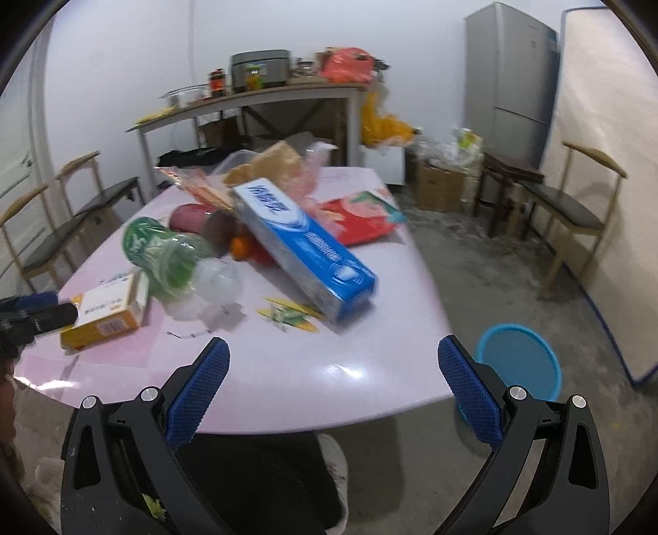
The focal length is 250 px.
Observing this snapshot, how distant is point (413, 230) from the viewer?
132.6cm

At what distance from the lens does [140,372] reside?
17.8 cm

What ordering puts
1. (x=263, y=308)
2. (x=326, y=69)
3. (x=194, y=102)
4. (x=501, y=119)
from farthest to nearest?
(x=501, y=119) > (x=194, y=102) > (x=326, y=69) > (x=263, y=308)

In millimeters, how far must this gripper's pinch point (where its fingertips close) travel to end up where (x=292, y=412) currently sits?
83

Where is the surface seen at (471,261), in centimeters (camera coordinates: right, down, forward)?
(66.1, -4.5, 110.3)

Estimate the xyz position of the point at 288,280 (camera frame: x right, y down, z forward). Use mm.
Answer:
(-50, 10, 274)

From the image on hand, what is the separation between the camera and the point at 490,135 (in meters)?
1.34

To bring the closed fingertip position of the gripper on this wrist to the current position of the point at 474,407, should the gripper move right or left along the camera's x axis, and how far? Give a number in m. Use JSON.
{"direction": "right", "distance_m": 0.048}

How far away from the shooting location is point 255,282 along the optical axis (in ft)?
0.89

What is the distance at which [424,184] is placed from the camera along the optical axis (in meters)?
1.45

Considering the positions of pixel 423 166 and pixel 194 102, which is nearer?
pixel 194 102

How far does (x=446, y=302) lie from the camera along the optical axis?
2.952 ft

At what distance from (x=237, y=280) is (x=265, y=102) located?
3.041 ft

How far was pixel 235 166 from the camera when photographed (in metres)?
0.37

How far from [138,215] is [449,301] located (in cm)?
105.1

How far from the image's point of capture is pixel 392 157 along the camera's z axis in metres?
1.66

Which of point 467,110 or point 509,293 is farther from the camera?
point 467,110

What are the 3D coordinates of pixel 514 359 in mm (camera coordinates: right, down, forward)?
(477, 235, 521)

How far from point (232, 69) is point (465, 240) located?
4.671 feet

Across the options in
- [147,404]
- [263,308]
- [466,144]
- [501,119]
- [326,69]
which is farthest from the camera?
[466,144]

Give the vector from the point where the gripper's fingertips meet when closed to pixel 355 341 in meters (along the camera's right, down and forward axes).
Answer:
(0.017, 0.023, 0.080)

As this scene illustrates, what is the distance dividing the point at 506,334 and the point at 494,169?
3.433 feet

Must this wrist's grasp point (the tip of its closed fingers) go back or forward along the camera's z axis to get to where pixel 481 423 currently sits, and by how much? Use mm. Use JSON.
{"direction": "back", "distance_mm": 66}

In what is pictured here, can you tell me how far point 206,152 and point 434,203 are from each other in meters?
1.39

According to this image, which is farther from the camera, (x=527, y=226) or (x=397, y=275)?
(x=527, y=226)

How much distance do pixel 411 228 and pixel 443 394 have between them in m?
1.27

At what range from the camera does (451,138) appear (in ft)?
6.19
